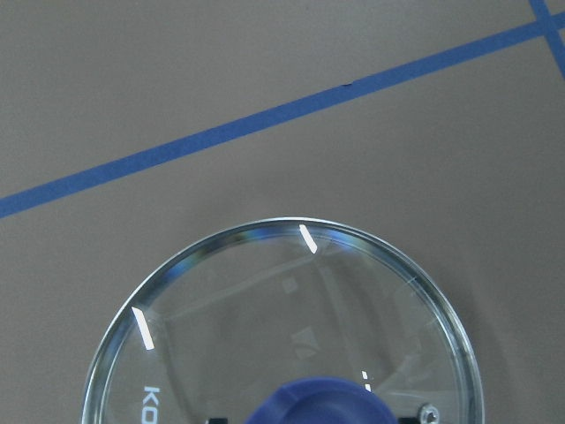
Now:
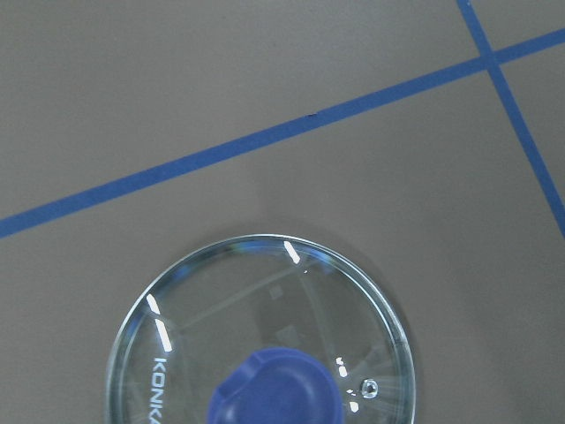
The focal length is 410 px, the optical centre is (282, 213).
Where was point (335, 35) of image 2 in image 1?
out of view
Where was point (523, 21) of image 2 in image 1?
out of view
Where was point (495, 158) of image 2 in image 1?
[553, 134]
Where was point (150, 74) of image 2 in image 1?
[172, 40]
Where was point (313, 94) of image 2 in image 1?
[349, 62]
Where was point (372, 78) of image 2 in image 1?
[415, 44]
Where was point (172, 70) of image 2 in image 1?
[195, 35]
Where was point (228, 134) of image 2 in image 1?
[255, 105]
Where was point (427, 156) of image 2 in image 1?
[476, 131]
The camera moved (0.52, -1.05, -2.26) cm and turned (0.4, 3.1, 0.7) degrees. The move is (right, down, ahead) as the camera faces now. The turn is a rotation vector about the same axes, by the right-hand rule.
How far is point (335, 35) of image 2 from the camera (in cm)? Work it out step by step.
In image 1: out of view, so can't triangulate
Depth by eye: about 27.3 cm
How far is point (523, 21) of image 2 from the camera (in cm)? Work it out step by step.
In image 1: out of view, so can't triangulate
Depth by eye: about 29.3 cm
